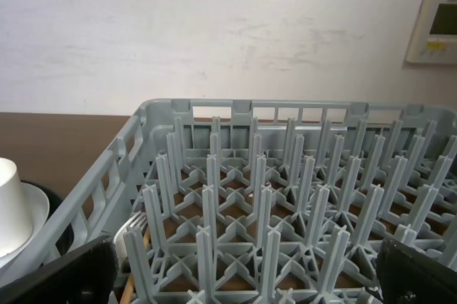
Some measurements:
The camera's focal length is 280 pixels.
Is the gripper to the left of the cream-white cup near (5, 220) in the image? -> no
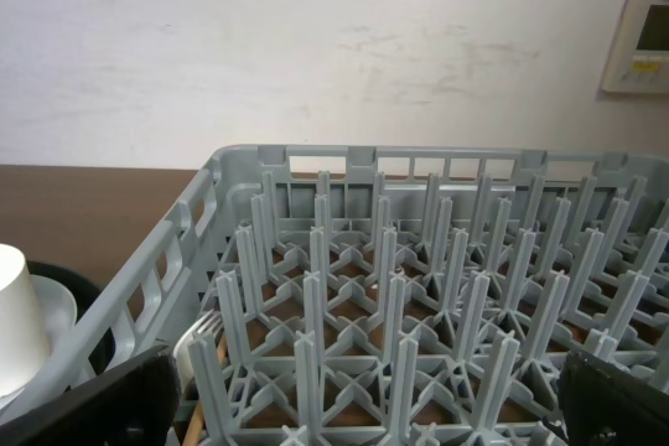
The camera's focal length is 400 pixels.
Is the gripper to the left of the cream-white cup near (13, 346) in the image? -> no
